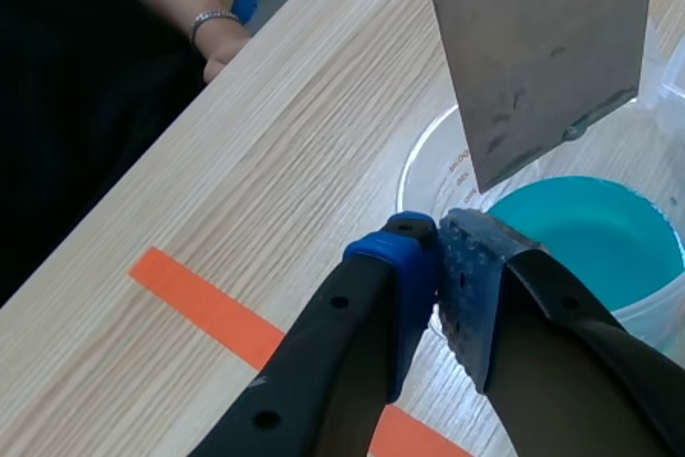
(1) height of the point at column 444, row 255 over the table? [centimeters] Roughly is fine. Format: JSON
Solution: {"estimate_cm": 13}
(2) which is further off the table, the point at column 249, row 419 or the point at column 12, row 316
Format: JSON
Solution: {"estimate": "point at column 249, row 419"}
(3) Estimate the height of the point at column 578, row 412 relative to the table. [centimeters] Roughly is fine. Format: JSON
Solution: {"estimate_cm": 14}
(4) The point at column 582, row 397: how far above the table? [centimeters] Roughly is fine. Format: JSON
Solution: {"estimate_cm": 15}
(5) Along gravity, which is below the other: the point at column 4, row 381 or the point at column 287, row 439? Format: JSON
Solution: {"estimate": "point at column 4, row 381"}
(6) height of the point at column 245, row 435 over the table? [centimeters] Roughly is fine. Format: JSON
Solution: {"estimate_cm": 17}
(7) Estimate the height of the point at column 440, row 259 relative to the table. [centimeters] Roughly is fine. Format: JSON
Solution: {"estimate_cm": 13}
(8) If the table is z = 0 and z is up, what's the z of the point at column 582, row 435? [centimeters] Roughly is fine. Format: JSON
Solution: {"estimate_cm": 14}
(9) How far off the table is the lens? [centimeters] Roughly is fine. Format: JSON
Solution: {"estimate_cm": 23}
